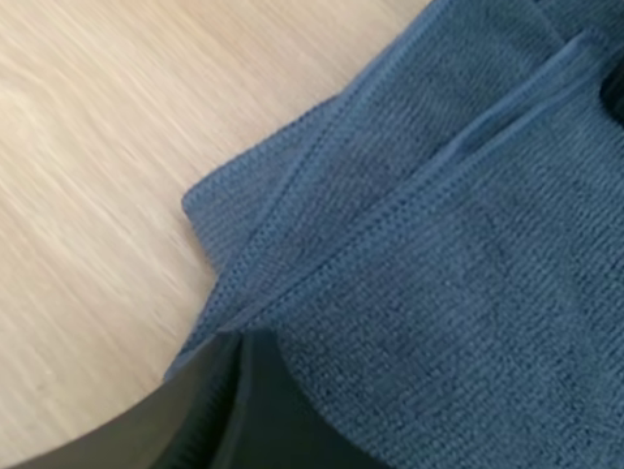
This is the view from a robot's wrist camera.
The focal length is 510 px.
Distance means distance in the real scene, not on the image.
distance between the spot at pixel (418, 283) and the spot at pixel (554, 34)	11 cm
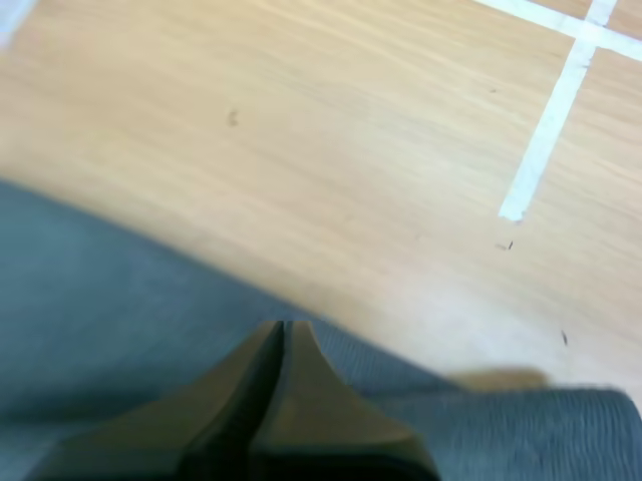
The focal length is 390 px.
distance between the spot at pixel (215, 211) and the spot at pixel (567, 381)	19 cm
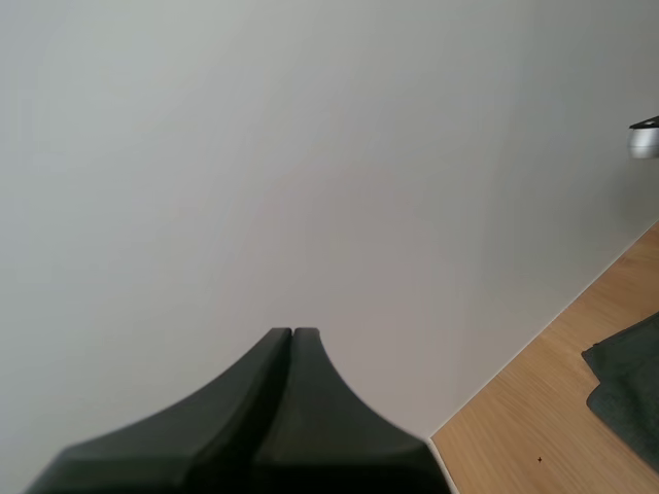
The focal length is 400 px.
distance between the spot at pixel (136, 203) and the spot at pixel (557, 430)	48 cm
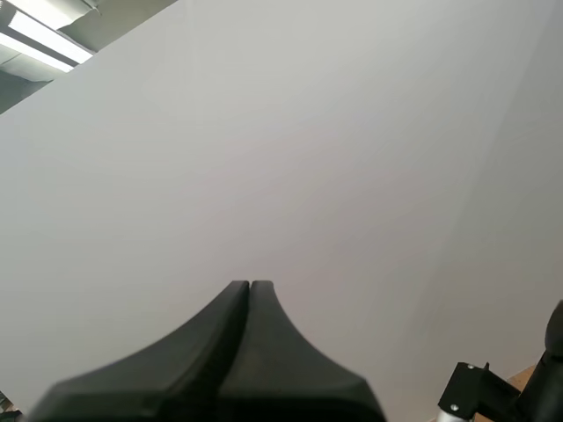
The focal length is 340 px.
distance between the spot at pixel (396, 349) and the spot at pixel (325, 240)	23 cm
